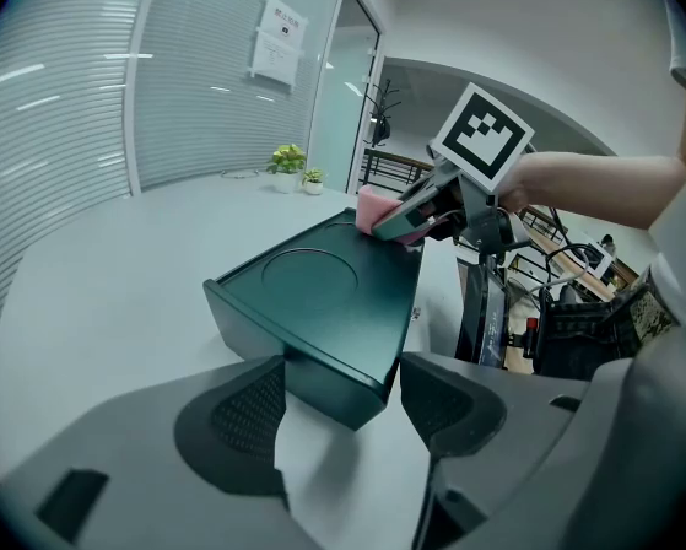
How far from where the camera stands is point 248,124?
0.682 m

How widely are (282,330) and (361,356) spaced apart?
0.046 m

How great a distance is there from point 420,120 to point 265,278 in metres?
4.042

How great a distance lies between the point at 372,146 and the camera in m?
1.743

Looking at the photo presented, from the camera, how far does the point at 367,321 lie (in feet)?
0.403

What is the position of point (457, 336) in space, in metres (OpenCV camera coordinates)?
(0.140, 0.077, 0.203)

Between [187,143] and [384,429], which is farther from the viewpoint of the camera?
[187,143]

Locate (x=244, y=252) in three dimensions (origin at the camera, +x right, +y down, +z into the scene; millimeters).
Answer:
(-152, -34, 266)

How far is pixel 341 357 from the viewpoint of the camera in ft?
0.321

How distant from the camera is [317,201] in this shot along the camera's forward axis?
532 mm

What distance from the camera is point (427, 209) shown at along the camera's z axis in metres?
0.170

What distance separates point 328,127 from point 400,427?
68.85 inches

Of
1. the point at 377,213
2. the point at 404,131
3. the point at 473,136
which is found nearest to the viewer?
the point at 473,136

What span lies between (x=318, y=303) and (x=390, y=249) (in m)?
0.119

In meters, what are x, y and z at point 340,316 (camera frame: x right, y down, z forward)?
(-0.002, 0.028, 0.123)

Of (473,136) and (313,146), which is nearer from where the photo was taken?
(473,136)

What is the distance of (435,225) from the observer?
0.678ft

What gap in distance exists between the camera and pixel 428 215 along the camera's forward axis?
17.4 cm

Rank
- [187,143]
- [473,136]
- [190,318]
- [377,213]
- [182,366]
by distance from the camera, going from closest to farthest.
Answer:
[473,136] → [182,366] → [190,318] → [377,213] → [187,143]

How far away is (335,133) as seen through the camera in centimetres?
137.6

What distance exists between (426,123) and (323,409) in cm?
411.9

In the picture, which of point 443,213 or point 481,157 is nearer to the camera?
point 481,157

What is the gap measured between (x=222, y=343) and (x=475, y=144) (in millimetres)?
267
